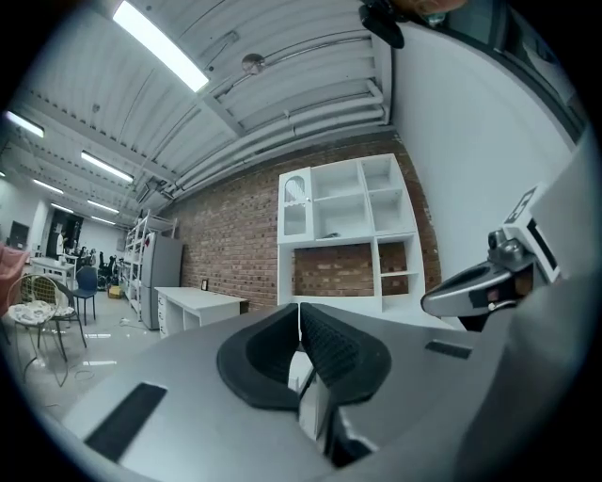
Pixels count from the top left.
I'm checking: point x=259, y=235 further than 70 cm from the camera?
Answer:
yes
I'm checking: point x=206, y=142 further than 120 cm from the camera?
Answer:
yes
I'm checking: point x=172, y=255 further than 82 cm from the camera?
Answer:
yes
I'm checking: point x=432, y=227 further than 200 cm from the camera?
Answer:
no
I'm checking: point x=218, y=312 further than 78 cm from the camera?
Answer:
yes
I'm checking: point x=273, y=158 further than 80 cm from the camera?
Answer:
yes
